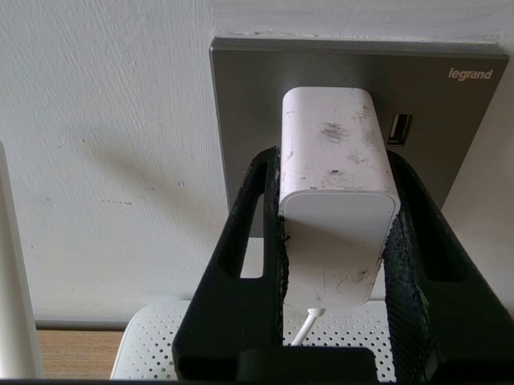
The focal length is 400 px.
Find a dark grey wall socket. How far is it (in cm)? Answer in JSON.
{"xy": [439, 112], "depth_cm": 12.7}
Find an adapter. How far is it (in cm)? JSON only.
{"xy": [336, 148], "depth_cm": 10.3}
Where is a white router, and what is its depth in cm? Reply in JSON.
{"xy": [160, 341], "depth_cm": 20.3}
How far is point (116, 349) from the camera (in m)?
0.232
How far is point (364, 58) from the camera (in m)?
0.114
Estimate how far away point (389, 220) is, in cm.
10.0
